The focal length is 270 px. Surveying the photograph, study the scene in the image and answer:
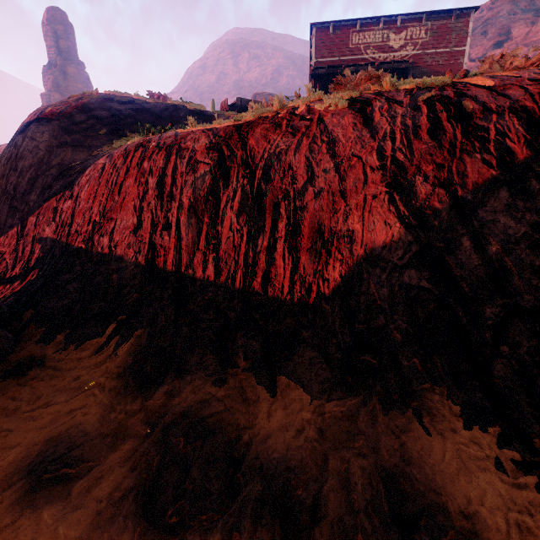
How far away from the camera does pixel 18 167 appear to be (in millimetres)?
9820

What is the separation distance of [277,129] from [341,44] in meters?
18.6

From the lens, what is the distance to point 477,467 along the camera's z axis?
8.62 ft

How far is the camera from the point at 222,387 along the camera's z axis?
3.80m

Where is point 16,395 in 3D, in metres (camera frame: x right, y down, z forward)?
(-3.66, 1.81, 3.90)

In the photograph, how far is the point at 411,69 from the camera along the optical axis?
661 inches

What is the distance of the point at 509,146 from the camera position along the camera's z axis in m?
4.25

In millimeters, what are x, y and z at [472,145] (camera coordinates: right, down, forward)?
(3315, -2042, 4430)

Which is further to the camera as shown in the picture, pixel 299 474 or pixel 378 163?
pixel 378 163

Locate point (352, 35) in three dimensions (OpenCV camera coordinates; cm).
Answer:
(559, -1598, 1836)

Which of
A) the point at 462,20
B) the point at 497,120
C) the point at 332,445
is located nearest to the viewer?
the point at 332,445

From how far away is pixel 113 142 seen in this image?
35.2 ft

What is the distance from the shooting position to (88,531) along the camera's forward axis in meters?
2.29

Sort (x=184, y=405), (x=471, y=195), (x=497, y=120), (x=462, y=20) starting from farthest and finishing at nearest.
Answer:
(x=462, y=20) → (x=497, y=120) → (x=471, y=195) → (x=184, y=405)

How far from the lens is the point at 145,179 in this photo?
622 cm

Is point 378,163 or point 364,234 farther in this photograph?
point 378,163

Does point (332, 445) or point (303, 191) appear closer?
point (332, 445)

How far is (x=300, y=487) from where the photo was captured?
2613 millimetres

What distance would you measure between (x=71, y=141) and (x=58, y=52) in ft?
249

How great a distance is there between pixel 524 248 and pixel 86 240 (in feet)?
27.6

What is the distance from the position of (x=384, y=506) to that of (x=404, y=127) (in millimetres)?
5518

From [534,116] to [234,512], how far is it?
6842 mm

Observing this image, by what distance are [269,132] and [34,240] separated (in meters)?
7.67
